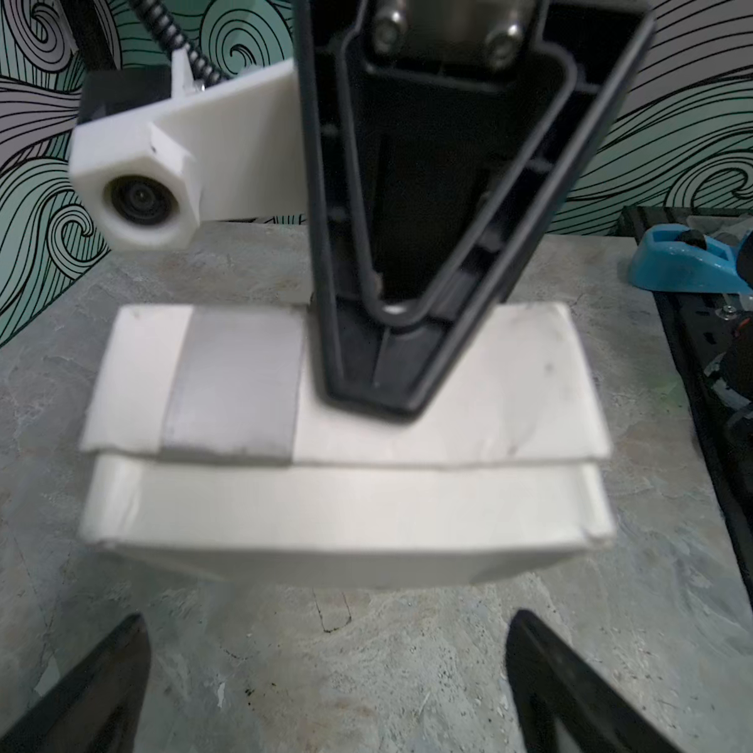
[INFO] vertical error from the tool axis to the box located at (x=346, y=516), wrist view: 4.5 centimetres up.
